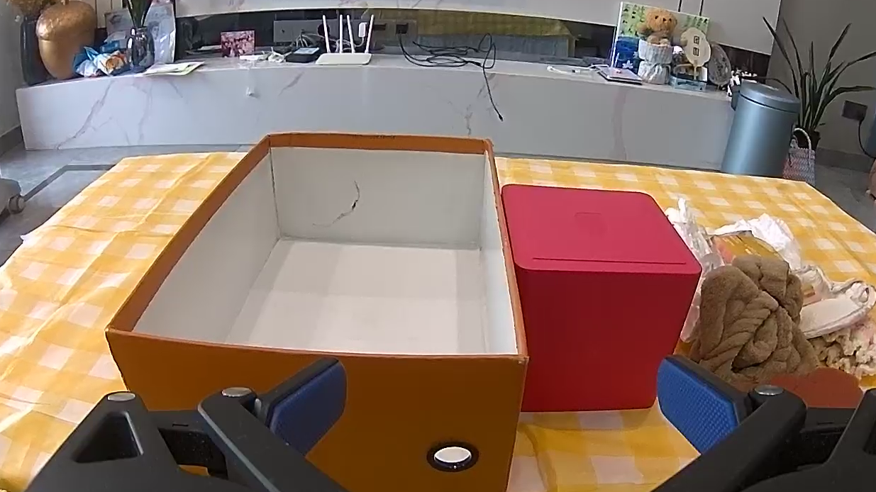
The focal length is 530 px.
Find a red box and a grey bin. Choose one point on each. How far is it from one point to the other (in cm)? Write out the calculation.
Red box: at (606, 276), depth ≈ 28.1 cm
Grey bin: at (764, 123), depth ≈ 159.9 cm
Gap across the image ≈ 93.1 cm
Depth gap = 159.9 - 28.1 = 131.8 cm
Total distance = √(gap across the image² + depth gap²) = √(93.1² + 131.8²) = 161.4 cm
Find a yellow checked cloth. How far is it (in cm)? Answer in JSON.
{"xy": [63, 279], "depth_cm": 37.7}
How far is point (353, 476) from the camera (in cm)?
25.1
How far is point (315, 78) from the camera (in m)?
1.626
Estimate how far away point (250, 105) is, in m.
1.645
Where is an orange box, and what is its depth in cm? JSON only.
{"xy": [366, 251], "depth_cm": 47.4}
